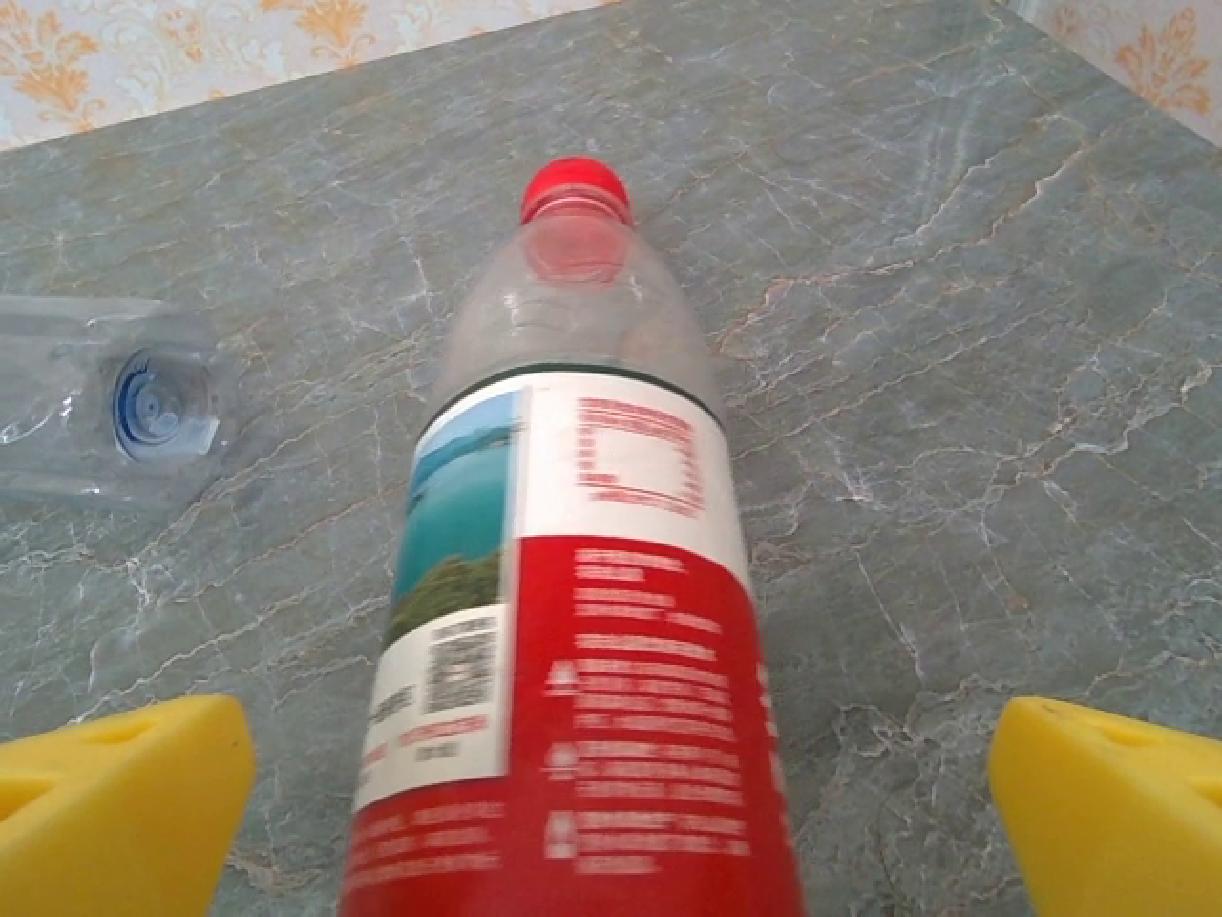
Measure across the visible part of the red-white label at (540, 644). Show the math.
True size ≈ 5.7 cm
Opposite edges: (388, 644), (757, 644)
Size in the image = 757 - 388 = 369 px
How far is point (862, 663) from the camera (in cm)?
15.7
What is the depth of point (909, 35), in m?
0.326
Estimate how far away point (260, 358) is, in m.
0.248
